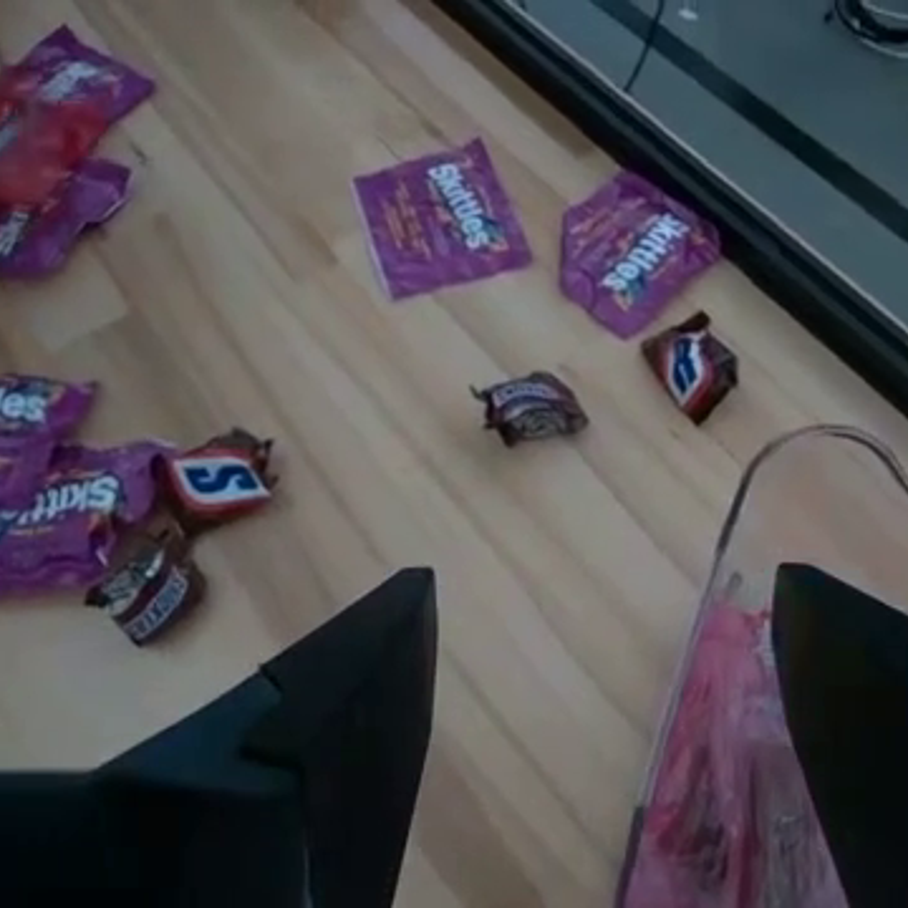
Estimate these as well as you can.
Comparing the purple packet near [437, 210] with the small brown candy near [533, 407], the longer one in reality is the purple packet.
Sliding the small brown candy over to the purple packet would move it in the image in this vertical direction: up.
